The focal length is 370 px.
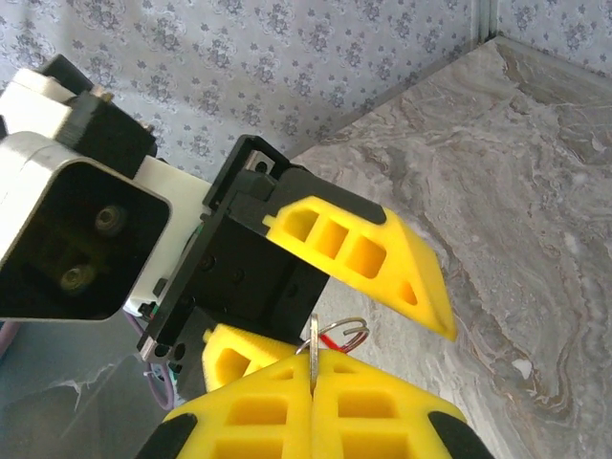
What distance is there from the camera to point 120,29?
0.544 m

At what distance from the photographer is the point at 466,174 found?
0.596 meters

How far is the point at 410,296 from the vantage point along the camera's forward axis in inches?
4.09

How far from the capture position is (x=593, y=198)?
1.649 ft

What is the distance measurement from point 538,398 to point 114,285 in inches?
17.57

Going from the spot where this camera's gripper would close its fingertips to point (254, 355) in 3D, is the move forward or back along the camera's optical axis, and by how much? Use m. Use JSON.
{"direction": "forward", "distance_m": 0.020}

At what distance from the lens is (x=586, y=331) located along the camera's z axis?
41.8 cm

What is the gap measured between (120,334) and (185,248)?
0.580 metres

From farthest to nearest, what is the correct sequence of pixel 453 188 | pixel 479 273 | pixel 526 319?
pixel 453 188, pixel 479 273, pixel 526 319

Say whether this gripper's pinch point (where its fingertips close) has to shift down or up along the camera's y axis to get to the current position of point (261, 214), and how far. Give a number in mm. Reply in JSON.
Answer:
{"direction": "up", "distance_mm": 41}

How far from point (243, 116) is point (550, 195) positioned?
0.534 meters

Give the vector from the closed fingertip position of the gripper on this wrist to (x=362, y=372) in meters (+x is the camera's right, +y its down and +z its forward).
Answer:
(0.011, -0.006, -0.015)

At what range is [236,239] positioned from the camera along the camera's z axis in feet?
0.470

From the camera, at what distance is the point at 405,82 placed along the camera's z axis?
2.719ft

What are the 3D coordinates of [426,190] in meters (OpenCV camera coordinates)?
(0.192, -0.063, 0.603)

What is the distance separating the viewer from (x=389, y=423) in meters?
0.060

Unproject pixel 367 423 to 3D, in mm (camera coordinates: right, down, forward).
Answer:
(10, 32, 61)

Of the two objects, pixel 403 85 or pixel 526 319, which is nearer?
pixel 526 319

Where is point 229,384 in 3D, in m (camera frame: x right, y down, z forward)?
(-0.016, 0.031, 0.075)

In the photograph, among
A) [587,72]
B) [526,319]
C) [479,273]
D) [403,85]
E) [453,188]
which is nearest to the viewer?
[526,319]

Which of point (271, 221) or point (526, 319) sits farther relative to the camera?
point (526, 319)

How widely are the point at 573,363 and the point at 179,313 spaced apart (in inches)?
17.59

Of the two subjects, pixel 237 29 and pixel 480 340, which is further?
pixel 237 29

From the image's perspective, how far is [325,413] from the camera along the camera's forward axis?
64mm

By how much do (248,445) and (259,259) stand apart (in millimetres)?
97

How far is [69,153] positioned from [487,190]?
0.579 m

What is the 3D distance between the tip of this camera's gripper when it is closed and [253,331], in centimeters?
5.3
